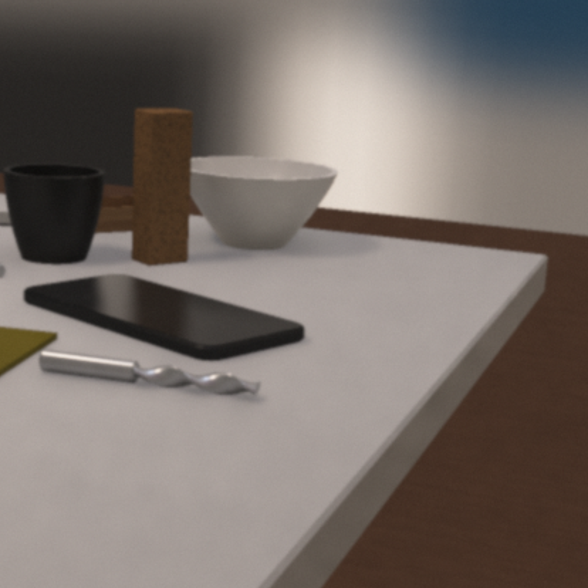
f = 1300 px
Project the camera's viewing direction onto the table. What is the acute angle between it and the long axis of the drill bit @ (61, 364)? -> 76 deg
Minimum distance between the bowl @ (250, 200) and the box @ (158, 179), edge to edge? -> 2.5 cm
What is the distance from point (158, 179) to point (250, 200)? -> 7.6 cm
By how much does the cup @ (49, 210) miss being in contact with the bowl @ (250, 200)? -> 6.7 cm
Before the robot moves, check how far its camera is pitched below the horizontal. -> 13 deg
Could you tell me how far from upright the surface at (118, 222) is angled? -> 0 deg
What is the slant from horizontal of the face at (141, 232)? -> 90 deg
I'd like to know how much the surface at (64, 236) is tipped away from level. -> 75 deg
